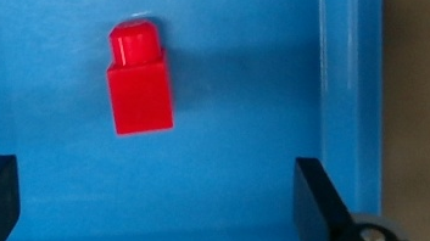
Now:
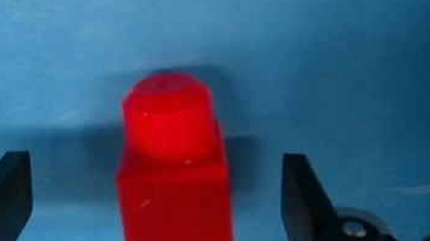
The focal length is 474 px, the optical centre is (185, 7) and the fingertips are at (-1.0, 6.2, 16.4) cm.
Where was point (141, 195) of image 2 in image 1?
[119, 80]
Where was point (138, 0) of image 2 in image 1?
out of view
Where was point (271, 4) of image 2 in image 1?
out of view
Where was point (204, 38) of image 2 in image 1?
[154, 0]
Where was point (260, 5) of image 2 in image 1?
out of view
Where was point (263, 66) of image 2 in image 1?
[190, 16]
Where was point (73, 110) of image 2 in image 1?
[82, 45]
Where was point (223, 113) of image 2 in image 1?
[169, 43]
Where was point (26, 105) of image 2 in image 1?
[55, 43]
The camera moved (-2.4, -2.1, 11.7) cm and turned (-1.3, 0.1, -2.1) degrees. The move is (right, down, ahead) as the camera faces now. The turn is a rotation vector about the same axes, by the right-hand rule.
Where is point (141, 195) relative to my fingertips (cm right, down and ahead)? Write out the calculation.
In image 1: (119, 80)
Lens distortion: small
Corrected for the turn = (119, 80) rotated by (1.3, -0.1, 2.1) degrees = (116, 67)
Parallax in y = 67 - 195 = -128 px
Pixels from centre = 67 - 7 = 60 px
Depth = (focal length * move down - pixels from centre * move ahead) / parallax = (474 * (-2.1) - 60 * 11.7) / (-128) = (-995.4 - 702) / (-128) = -1697.4 / (-128) = 13.3 cm
Right of the camera = (x - centre x) * depth / focal length = (141 - 185) * 13.3 / 474 = -1.2 cm
Down from the camera = (y - centre y) * depth / focal length = (195 - 7) * 13.3 / 474 = 5.3 cm
Offset = (right, down, depth) - fingertips = (-1.2, 5.3, 13.3) - (-1.0, 6.2, 16.4) = (-0.2, -0.9, -3.1) cm
Between the fingers? maybe
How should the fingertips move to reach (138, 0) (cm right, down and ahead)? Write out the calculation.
In image 1: out of view, so can't triangulate
Estimated depth: about 15.1 cm
Right of the camera = (x - centre x) * depth / focal length = (138 - 185) * 15.1 / 474 = -1.5 cm
Down from the camera = (y - centre y) * depth / focal length = (0 - 7) * 15.1 / 474 = -0.2 cm
Offset = (right, down, depth) - fingertips = (-1.5, -0.2, 15.1) - (-1.0, 6.2, 16.4) = (-0.5, -6.4, -1.3) cm
Between the fingers? no
